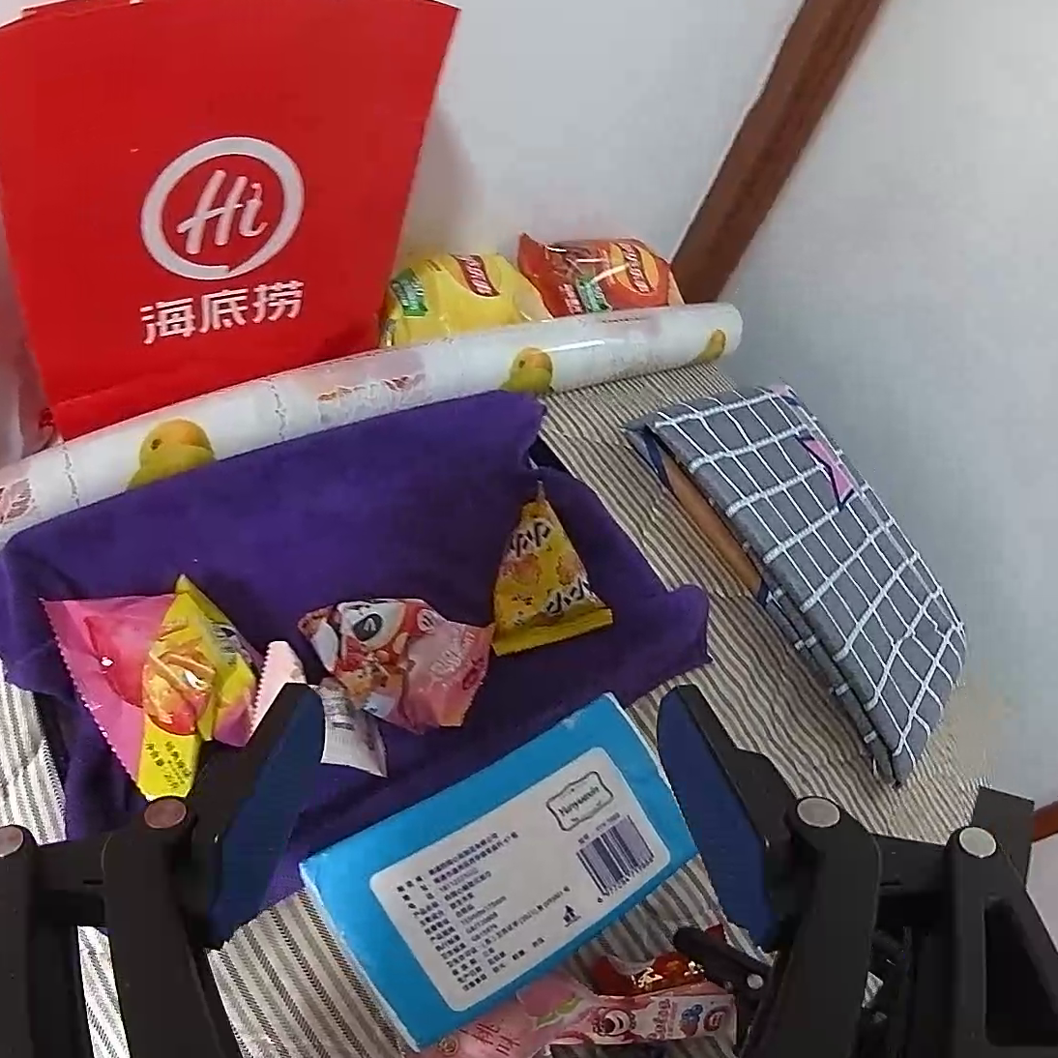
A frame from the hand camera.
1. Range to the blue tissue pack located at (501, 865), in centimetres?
Its depth is about 20.6 cm.
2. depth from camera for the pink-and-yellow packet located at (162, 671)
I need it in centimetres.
Roughly 20.7 cm.
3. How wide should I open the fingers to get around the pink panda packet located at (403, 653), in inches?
roughly 2.2 in
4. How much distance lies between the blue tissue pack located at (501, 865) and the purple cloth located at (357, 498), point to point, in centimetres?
Estimated: 22.8 cm.
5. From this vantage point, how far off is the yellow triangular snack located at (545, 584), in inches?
Looks like 12.3 in.
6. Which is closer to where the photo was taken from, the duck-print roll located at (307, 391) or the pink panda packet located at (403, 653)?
The pink panda packet is nearer.
